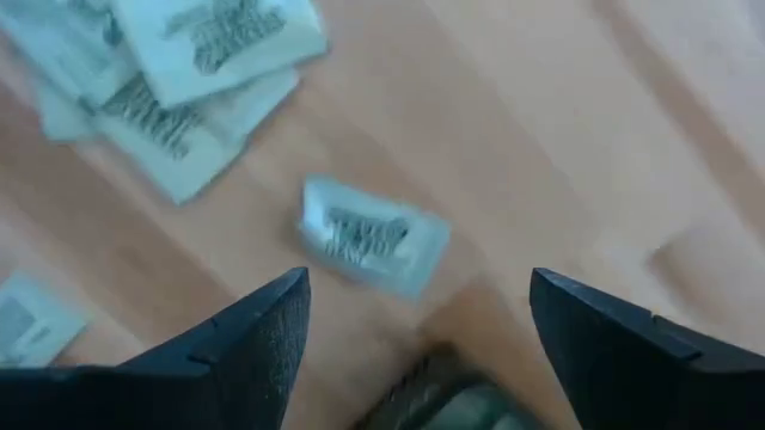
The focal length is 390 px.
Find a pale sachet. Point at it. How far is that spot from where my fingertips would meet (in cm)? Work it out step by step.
Where the fingertips would meet: at (428, 282), depth ~ 10.9 cm
Pale sachet: at (208, 43), depth ~ 13.5 cm
Forward = object depth - fingertip depth = 13.5 - 10.9 = 2.6 cm
Right of the fingertips ~ -7.4 cm
Down from the fingertips ~ -7.9 cm
Distance = sqrt(forward**2 + right**2 + down**2) = sqrt(2.6**2 + (-7.4)**2 + (-7.9)**2) = 11.1 cm
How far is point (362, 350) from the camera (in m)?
0.168
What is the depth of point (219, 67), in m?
0.137
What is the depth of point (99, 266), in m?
0.159
